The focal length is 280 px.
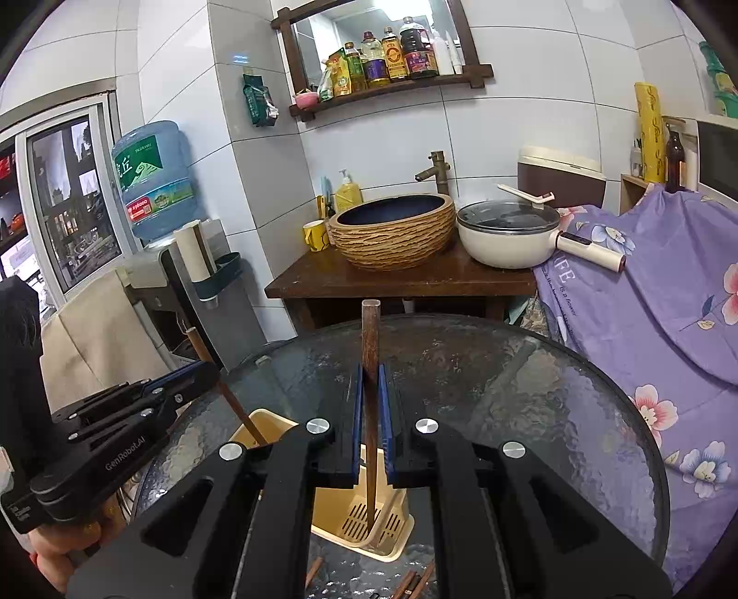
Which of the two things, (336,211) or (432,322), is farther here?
(336,211)

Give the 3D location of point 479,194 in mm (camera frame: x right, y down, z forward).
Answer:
(411, -383, 951)

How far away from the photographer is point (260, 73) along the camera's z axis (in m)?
0.755

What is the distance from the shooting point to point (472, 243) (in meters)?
0.660

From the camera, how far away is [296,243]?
104.5 centimetres

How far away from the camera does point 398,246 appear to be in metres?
0.709

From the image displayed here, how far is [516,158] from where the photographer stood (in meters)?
0.831

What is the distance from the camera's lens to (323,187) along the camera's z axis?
1.097 m

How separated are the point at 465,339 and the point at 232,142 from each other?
33.21 inches

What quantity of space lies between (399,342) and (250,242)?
64.1 cm

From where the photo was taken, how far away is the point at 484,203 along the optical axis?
74.8cm

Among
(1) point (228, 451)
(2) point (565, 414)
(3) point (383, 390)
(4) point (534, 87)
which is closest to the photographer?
(1) point (228, 451)

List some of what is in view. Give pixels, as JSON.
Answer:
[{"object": "basket", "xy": [364, 530]}]

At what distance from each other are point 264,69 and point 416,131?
2.113 ft

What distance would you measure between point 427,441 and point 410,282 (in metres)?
0.645

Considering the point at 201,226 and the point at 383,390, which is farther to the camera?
the point at 201,226

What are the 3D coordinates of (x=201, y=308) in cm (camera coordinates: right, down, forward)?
(-54.2, 3.5, 81.2)

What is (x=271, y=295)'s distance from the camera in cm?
88.6
